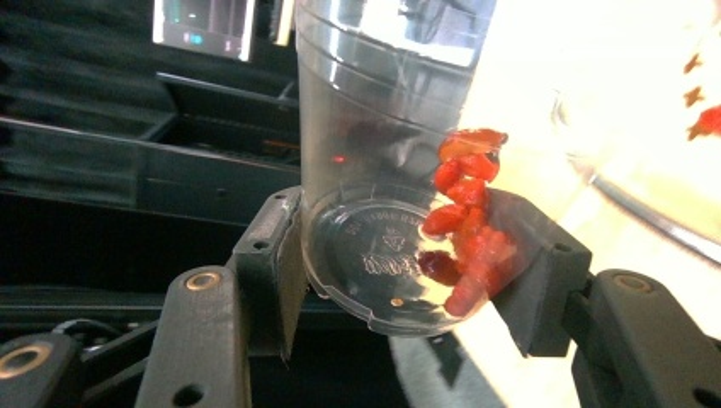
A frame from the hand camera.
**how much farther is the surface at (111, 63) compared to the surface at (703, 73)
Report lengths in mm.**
1447

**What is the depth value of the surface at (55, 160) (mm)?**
1670

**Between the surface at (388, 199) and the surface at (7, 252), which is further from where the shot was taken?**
surface at (7, 252)

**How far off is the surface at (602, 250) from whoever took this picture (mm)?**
244

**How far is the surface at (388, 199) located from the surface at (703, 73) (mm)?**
111

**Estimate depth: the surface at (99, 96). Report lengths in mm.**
1596

